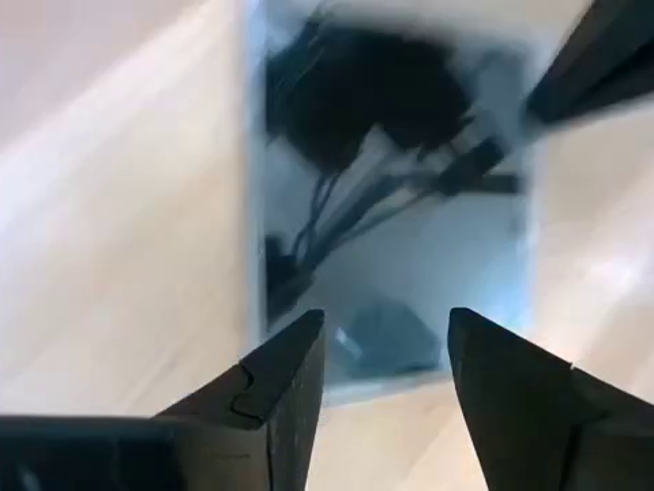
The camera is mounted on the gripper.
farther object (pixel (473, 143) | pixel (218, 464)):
Pixel (473, 143).
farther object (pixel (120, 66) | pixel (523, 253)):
Pixel (523, 253).
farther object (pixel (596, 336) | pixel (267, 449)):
Pixel (596, 336).
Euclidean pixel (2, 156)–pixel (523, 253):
0.213 meters.
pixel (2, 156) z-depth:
0.128 meters.
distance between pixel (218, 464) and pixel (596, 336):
0.260 meters.
